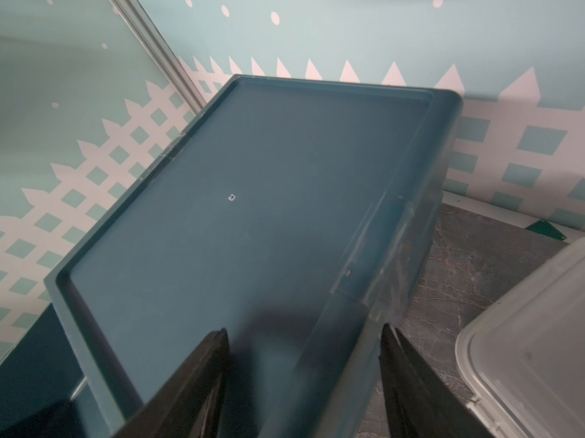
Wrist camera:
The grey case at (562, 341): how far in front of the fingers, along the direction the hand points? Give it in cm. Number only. 3.0
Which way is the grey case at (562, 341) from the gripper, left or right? right
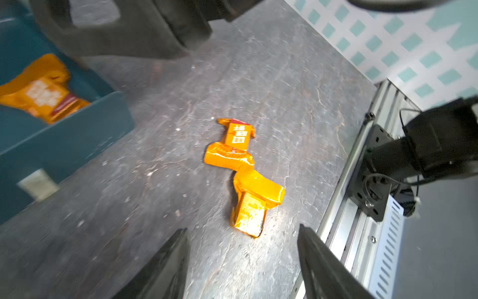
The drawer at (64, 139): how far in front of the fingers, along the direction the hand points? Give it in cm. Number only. 7.0
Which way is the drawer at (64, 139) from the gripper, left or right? left
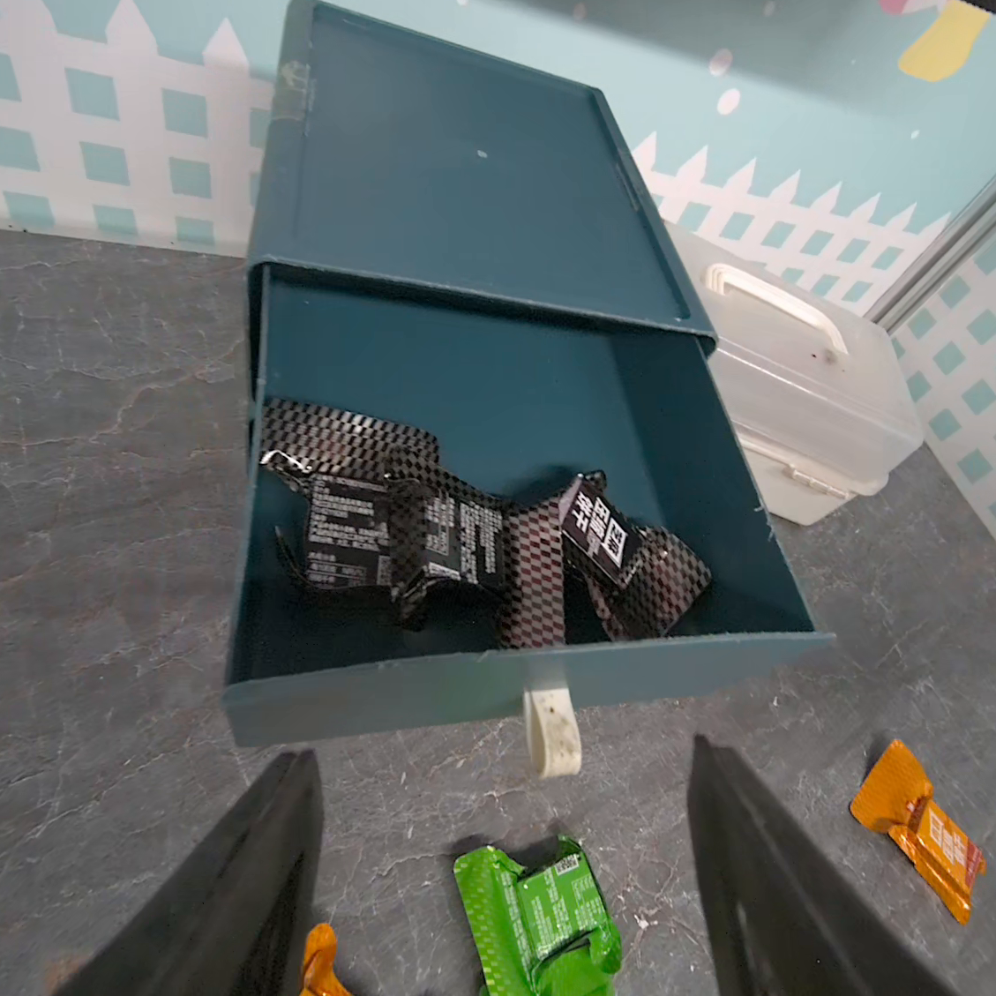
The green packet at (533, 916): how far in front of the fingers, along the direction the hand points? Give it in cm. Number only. 10.2
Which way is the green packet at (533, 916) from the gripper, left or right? right
